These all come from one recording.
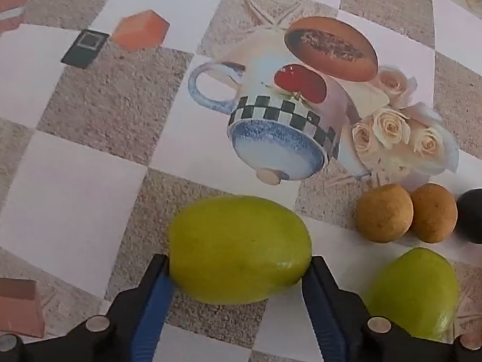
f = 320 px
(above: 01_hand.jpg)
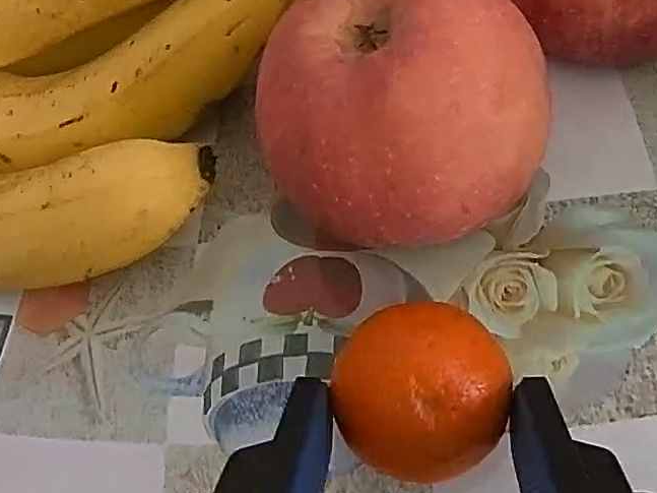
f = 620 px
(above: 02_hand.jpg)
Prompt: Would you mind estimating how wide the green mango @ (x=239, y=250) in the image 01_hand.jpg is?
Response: In reality, the green mango @ (x=239, y=250) in the image 01_hand.jpg is 1.9 in wide.

